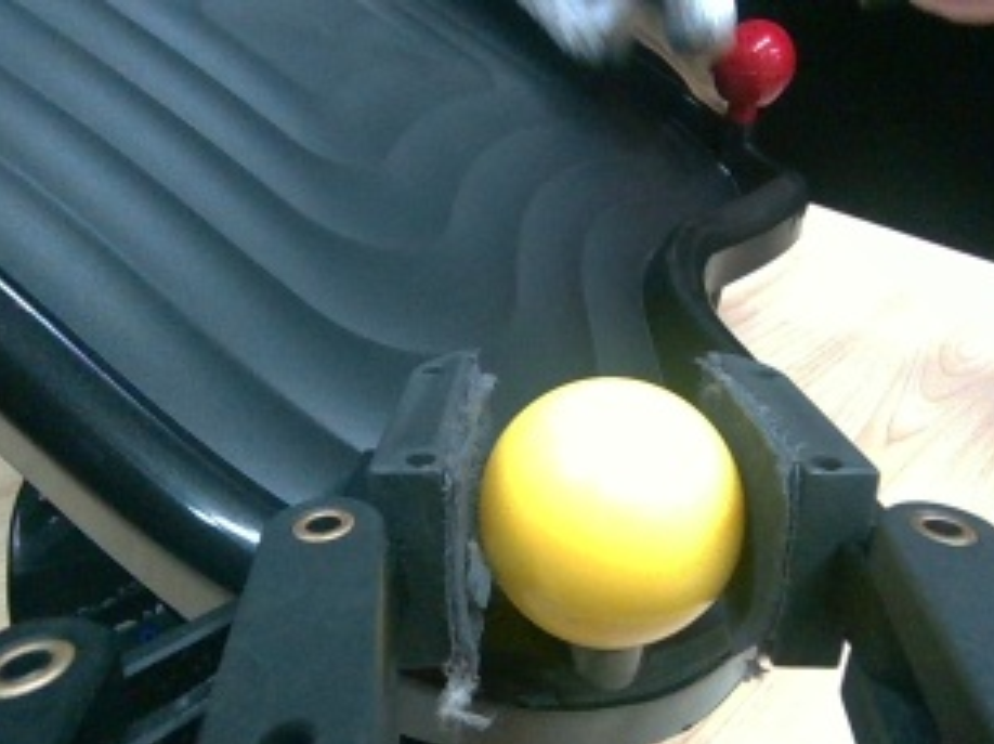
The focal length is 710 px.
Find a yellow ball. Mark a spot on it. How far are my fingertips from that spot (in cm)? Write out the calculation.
Where the fingertips would meet: at (586, 437), depth ~ 11.4 cm
Yellow ball: at (609, 511), depth ~ 8.0 cm
Ahead = object depth - fingertip depth = 8.0 - 11.4 = -3.4 cm
Right of the fingertips ~ 0.0 cm
Down from the fingertips ~ 0.6 cm
Distance = sqrt(ahead**2 + right**2 + down**2) = sqrt((-3.4)**2 + 0.0**2 + 0.6**2) = 3.5 cm
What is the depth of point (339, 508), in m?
0.075
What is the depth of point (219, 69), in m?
0.196
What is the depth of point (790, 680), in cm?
21.7
